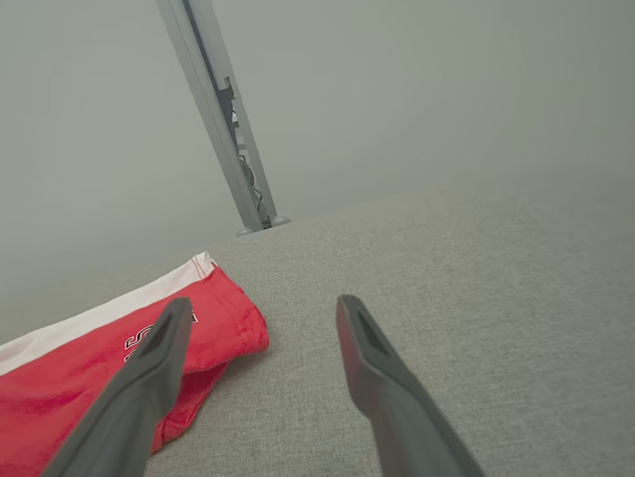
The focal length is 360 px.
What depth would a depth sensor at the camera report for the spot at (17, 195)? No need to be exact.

Approx. 598mm.

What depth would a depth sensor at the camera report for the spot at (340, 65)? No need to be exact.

Approx. 595mm.

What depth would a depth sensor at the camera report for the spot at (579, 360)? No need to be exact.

Approx. 187mm.

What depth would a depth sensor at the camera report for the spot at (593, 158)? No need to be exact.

Approx. 699mm.

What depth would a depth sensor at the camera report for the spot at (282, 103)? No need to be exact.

Approx. 610mm.

